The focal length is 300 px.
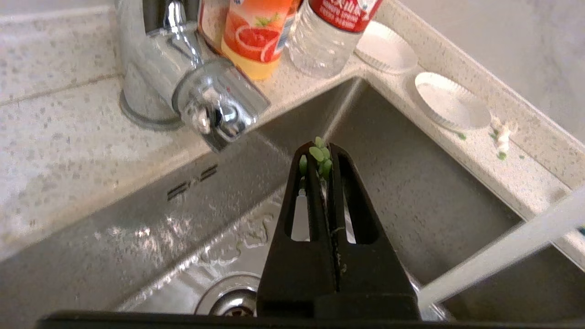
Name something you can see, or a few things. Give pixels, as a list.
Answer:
- steel sink (402, 182)

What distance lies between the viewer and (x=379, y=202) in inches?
19.56
